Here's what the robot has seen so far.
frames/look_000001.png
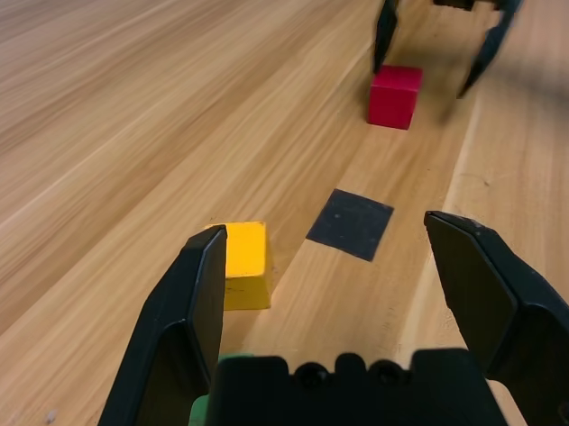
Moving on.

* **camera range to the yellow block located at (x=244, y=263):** 0.204 metres
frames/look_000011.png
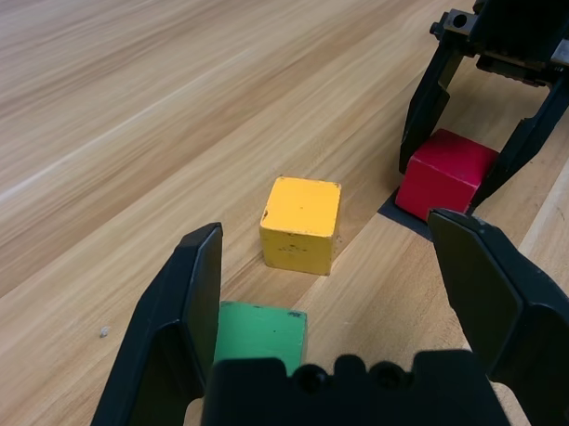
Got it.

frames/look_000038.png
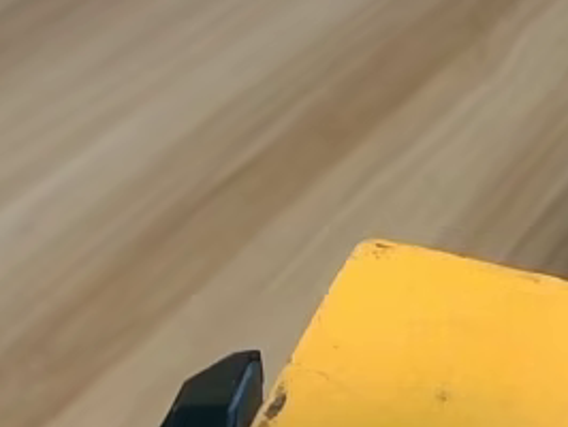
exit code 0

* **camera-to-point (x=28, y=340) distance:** 0.294 metres
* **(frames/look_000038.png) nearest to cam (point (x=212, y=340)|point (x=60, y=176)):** Point (x=212, y=340)
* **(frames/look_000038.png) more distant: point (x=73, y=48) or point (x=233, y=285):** Point (x=73, y=48)
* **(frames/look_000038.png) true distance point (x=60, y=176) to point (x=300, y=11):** 0.146 metres
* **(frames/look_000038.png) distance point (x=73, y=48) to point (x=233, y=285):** 0.168 metres
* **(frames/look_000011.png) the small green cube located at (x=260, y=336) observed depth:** 0.155 metres
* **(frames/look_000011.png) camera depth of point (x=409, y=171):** 0.225 metres
